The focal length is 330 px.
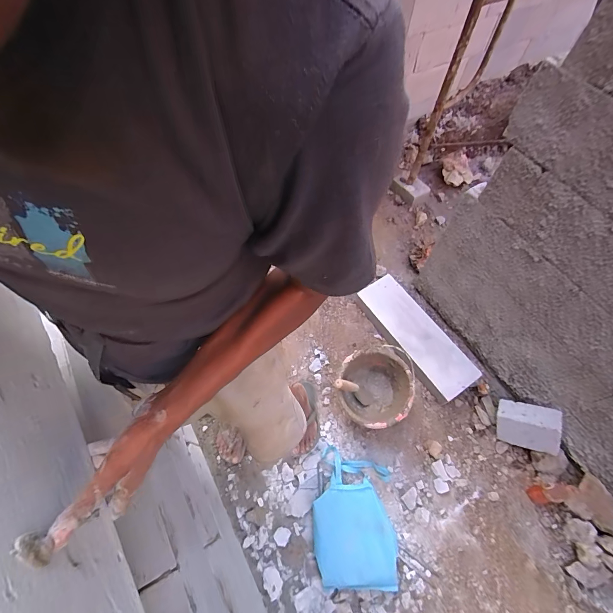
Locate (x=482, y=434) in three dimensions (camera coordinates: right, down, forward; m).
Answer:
(0.666, 0.485, 1.233)

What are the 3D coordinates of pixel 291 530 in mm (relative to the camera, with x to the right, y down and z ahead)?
(-51, 759, 1103)

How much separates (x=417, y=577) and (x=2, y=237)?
52.97 inches

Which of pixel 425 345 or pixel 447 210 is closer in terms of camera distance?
pixel 425 345

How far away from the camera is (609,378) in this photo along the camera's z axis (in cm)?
91.7

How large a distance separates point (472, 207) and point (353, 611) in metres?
1.332

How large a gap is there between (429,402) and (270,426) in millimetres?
840

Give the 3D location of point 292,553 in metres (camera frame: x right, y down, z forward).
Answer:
(-0.048, 0.813, 1.072)

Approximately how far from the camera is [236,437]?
1.227 m

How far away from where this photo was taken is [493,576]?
1019 millimetres

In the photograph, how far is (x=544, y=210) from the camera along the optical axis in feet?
2.825

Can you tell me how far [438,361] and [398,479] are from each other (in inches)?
18.09

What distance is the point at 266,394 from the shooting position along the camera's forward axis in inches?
23.69

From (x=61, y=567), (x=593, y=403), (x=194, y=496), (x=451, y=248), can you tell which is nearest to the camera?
(x=61, y=567)

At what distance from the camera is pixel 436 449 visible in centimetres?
121.4

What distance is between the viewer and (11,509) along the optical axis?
0.274 meters

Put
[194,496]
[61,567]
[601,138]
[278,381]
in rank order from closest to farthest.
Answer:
[61,567], [278,381], [601,138], [194,496]

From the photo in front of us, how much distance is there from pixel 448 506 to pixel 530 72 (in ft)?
6.943

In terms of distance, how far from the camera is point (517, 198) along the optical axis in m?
0.917

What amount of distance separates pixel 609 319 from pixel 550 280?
0.164 metres

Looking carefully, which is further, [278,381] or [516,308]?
[516,308]

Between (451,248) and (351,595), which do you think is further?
(451,248)

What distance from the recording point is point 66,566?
298 mm
